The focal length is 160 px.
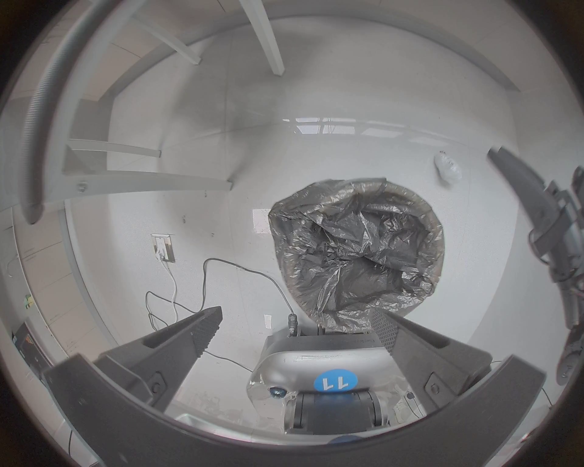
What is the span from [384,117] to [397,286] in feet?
1.376

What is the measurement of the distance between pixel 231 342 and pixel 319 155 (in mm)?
827

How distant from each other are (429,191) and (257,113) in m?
0.537

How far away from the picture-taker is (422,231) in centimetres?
17.6

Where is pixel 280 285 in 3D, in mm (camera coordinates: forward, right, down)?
(498, -39, 169)

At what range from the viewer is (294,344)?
32.4 cm

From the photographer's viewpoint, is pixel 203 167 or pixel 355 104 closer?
pixel 355 104

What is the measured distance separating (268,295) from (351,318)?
1.145ft

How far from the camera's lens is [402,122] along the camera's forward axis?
32.0cm

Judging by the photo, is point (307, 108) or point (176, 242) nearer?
point (307, 108)

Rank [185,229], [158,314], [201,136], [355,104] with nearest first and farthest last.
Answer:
[355,104] → [201,136] → [185,229] → [158,314]

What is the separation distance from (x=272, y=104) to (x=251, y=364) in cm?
108.0

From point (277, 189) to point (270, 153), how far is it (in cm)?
9.9

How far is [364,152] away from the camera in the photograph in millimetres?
361

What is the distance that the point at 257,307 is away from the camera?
0.535 metres

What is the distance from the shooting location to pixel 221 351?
65.2cm

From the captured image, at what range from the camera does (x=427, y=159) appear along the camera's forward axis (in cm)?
33.6

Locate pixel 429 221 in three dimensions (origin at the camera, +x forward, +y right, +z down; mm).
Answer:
(166, 182, -16)

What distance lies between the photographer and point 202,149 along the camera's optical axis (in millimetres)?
404

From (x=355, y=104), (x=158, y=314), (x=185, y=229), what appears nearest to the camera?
(x=355, y=104)

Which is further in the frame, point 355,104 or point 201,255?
point 201,255

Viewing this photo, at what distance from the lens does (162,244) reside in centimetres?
52.1

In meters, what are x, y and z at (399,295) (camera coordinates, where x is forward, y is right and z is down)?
(0.206, 0.166, 0.096)
